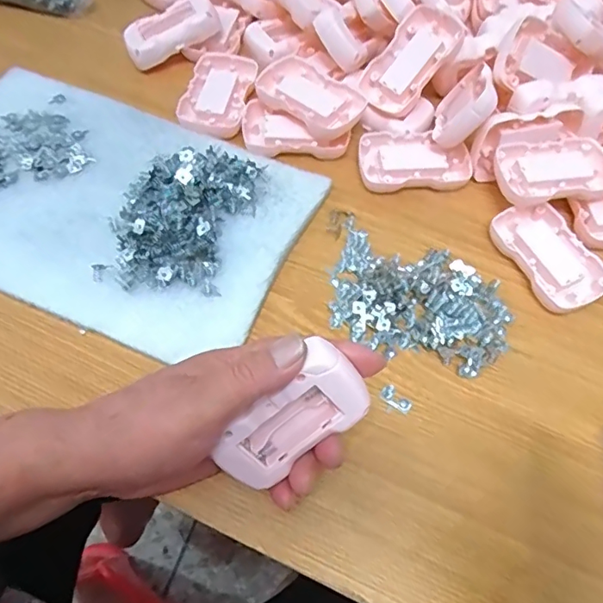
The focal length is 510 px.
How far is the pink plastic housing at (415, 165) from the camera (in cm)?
41.2
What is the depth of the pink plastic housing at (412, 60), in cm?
42.2
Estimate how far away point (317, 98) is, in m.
0.41
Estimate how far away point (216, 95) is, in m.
0.43
